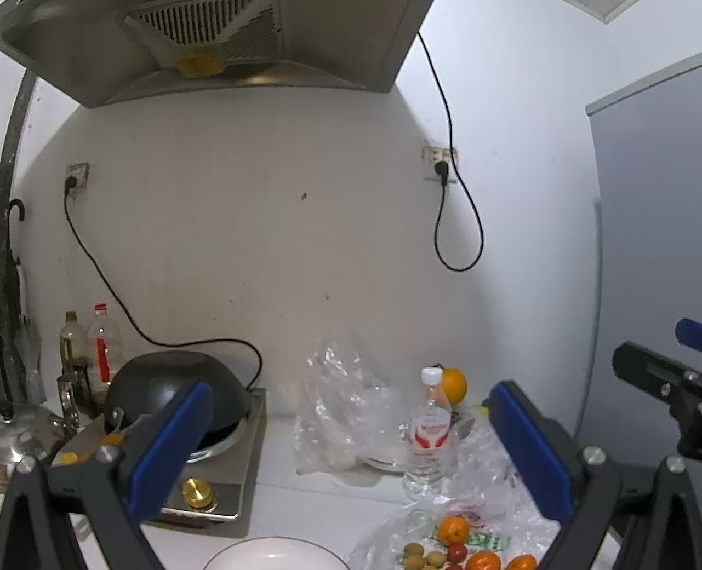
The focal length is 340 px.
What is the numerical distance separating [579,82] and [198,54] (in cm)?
120.2

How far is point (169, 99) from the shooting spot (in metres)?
0.701

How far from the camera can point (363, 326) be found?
31.01 inches

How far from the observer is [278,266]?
758 mm

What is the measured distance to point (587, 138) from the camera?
839mm

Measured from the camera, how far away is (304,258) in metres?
0.764

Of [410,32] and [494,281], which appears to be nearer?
[410,32]

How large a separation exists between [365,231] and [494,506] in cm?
62.3

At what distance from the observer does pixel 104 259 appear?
0.704 meters

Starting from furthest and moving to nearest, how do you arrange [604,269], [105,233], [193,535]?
[105,233] → [604,269] → [193,535]

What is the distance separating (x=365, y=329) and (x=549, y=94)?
946mm

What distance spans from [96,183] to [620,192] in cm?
130.3

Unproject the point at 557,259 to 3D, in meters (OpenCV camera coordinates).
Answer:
(0.596, -0.076, 0.839)

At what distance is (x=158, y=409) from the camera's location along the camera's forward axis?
0.456m

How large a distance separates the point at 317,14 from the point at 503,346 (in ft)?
2.970

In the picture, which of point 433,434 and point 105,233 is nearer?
point 433,434

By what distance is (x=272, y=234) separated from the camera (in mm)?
753

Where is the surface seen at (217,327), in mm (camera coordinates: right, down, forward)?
(-316, 100, 750)

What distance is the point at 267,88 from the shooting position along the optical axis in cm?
73.1

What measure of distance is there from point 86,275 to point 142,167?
32.7 centimetres

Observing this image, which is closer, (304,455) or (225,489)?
(225,489)

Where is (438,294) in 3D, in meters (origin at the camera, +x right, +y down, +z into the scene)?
(0.215, 0.022, 0.803)

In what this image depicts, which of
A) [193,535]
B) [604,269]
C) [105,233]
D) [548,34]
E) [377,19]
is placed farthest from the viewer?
[548,34]
